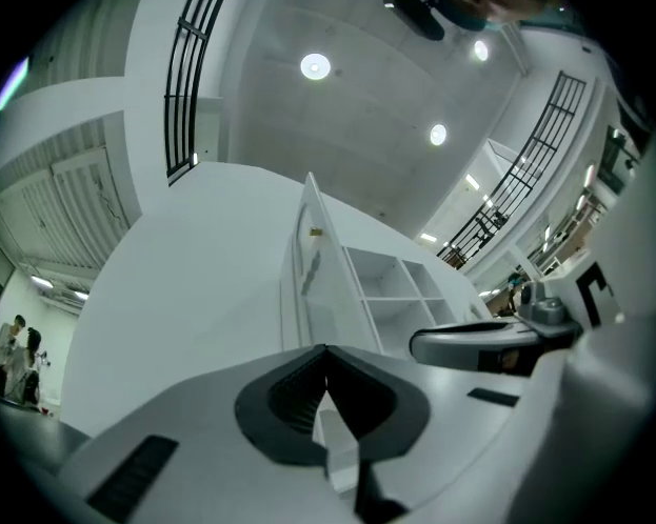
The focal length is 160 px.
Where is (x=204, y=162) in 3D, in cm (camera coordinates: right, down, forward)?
(-166.5, -137.3, 163.5)

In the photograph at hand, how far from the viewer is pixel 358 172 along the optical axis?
461.6 centimetres

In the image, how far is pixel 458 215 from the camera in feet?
15.285

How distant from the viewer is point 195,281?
64.5 centimetres

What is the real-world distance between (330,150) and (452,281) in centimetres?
444.7

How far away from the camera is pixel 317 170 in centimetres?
445.6

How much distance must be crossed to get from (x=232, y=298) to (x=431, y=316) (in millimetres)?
1014

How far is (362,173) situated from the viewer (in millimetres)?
4640

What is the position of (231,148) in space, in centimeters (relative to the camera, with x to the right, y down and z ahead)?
(-209.0, -249.0, 272.5)

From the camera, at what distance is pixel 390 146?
4075 mm

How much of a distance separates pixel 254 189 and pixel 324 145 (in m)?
3.639

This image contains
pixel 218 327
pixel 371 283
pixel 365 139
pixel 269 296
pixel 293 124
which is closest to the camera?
pixel 218 327

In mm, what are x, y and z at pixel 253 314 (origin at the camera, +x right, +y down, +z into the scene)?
(-343, 239, 668)

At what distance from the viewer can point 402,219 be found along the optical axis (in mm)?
5597

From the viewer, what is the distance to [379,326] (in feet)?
2.852

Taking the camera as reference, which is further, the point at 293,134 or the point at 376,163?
the point at 376,163

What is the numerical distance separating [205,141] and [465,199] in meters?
8.323

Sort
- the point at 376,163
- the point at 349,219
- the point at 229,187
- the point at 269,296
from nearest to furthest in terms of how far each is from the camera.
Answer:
1. the point at 269,296
2. the point at 229,187
3. the point at 349,219
4. the point at 376,163

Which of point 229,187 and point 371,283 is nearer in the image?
point 371,283

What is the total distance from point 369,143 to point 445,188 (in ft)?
9.429

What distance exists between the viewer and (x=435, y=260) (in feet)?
6.697

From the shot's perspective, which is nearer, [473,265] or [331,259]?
[331,259]

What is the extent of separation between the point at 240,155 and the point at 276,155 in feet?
3.241
